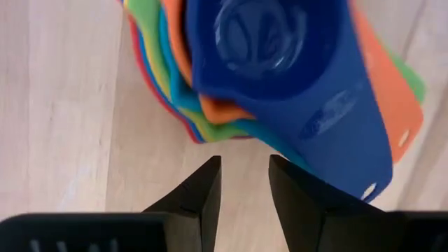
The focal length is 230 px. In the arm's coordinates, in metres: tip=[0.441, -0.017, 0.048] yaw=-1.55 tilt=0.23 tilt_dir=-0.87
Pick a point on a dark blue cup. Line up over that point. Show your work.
Dark blue cup: at (290, 77)
Going straight down, the gripper lands at: (228, 142)
Gap right in the image ≈ 0.010 m
Gap up in the image ≈ 0.043 m
Image right, in the arm's axes = (cos(yaw), sin(yaw)) = (cos(-1.55), sin(-1.55)) = (0.021, -1.000)
Image up, in the arm's axes = (-sin(yaw), cos(yaw)) = (1.000, 0.021)
Move = gap right × image right + gap up × image up = 0.010 × (0.021, -1.000) + 0.043 × (1.000, 0.021) = (0.043, -0.009) m
Target = tip + move = (0.441, -0.017) + (0.043, -0.009) = (0.484, -0.026) m
Length of the move = √(0.043² + (-0.009)²) = 0.044 m
Lined up before moving (within 0.02 m)? 0.044 ≥ 0.02, so no
